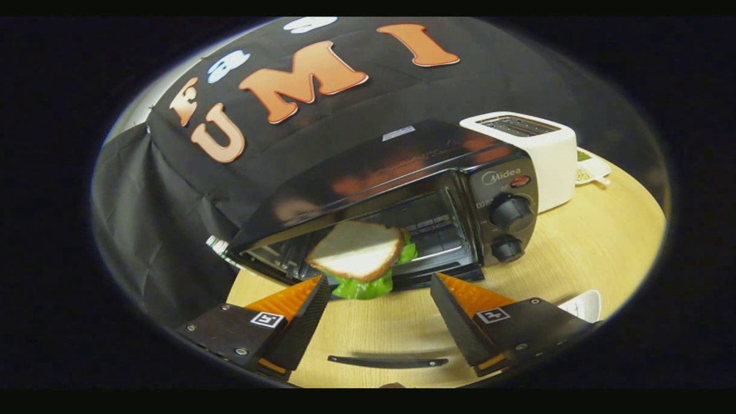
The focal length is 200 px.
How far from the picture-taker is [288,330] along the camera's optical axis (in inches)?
2.69

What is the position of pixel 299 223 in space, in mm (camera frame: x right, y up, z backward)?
(-59, -16, -164)

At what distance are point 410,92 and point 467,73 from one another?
17.8cm

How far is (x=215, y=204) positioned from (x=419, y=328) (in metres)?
1.065

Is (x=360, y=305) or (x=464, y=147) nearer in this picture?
(x=464, y=147)

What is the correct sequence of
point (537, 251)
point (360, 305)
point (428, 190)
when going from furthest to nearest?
point (360, 305) → point (537, 251) → point (428, 190)

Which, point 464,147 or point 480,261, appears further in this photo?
point 480,261

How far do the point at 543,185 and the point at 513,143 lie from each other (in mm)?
74

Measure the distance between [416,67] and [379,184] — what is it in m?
0.464

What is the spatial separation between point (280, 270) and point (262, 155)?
504mm

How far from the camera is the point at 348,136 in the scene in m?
0.542

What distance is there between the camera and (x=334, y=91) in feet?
1.436

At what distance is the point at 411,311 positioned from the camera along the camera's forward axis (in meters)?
0.217

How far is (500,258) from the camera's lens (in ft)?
0.508

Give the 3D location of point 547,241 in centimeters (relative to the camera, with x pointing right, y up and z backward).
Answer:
(22.8, -5.0, -17.2)

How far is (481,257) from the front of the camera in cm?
17.1

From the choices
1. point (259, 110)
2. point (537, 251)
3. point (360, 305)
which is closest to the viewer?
point (537, 251)

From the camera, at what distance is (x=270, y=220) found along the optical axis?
217mm

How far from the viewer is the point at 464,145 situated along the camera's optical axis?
13.6 cm

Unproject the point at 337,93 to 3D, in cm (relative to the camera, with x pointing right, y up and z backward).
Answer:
(-8.6, 34.6, -44.2)

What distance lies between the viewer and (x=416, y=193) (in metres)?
0.127

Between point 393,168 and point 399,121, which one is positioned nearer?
point 393,168

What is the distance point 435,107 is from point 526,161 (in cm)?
46.4
